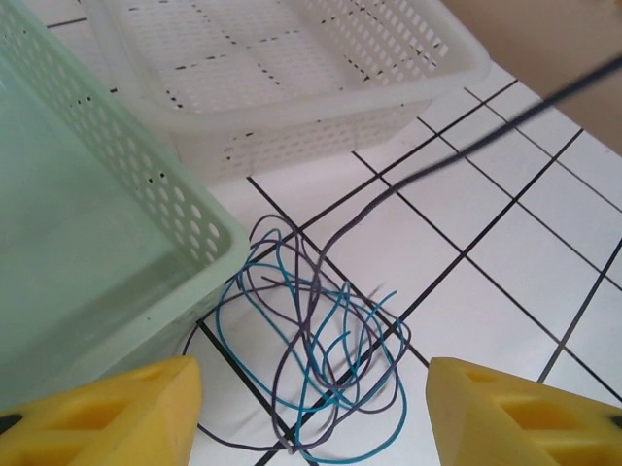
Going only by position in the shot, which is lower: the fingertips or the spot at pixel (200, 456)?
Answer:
In the shot, the spot at pixel (200, 456) appears lower than the fingertips.
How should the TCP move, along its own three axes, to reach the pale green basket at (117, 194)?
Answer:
It's 140 millimeters to the left, 23 millimeters down and 188 millimeters forward in the gripper's frame.
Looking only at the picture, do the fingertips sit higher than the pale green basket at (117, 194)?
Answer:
No.
